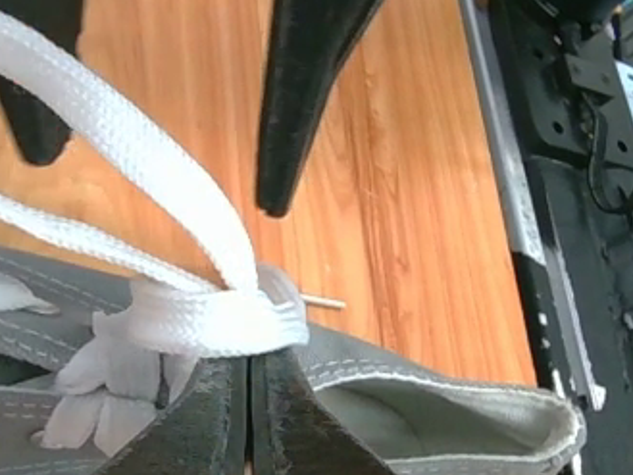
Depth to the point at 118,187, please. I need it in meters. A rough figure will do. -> 0.25 meters
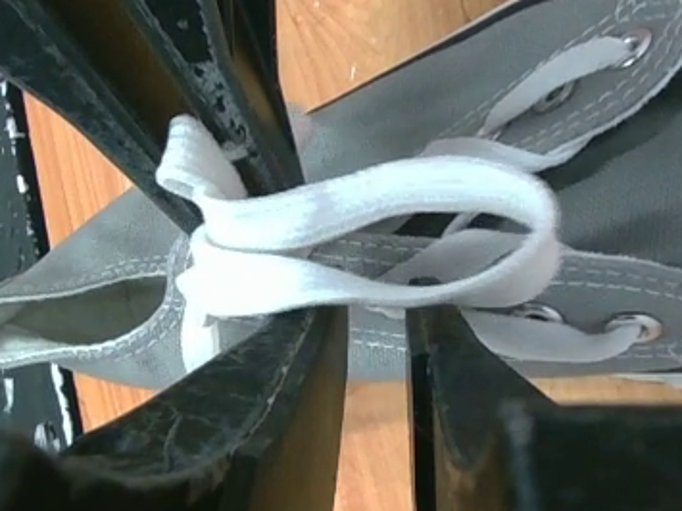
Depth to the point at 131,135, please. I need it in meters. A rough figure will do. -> 0.13 meters
